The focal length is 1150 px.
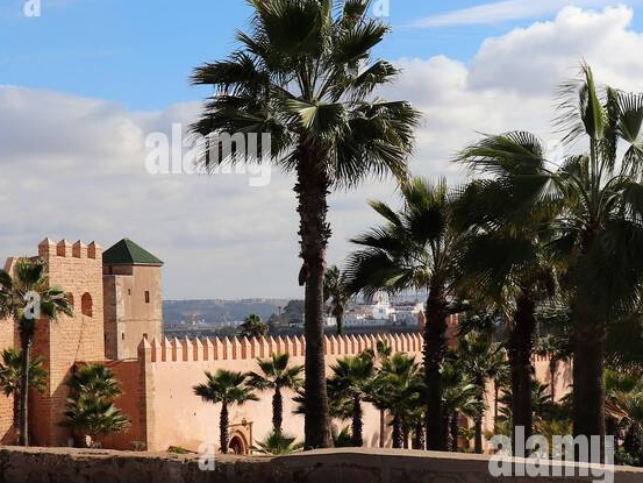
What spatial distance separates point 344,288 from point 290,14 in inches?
248

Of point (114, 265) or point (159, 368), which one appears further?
point (114, 265)

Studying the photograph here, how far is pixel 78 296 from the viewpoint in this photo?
45.7 meters

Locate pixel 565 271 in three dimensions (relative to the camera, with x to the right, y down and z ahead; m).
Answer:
(3.14, 0.39, 15.37)

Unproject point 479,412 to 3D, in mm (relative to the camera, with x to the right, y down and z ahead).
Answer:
(4947, 5390, 37331)

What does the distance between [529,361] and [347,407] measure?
18.3 m

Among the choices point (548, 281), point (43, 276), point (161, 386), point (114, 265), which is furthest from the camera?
point (114, 265)

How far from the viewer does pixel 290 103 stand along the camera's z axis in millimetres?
16081

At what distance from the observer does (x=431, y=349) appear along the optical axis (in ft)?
65.8

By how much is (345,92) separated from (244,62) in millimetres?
1511

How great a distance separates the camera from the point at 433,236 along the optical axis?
1997 cm

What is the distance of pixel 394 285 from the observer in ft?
65.6

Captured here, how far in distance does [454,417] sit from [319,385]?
1828 centimetres

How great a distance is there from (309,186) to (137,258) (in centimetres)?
3596

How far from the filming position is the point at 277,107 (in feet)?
53.1

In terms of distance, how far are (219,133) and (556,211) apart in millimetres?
4831

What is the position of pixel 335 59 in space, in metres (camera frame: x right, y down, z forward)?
(0.19, -2.57, 16.38)

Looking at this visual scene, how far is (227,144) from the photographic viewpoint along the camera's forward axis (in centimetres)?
1614

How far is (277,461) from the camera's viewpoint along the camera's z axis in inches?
420

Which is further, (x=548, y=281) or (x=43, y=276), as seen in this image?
(x=43, y=276)

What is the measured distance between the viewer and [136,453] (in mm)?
11274

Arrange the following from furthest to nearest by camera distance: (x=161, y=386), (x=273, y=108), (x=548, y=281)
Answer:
(x=161, y=386) > (x=548, y=281) > (x=273, y=108)

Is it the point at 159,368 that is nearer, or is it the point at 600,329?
the point at 600,329
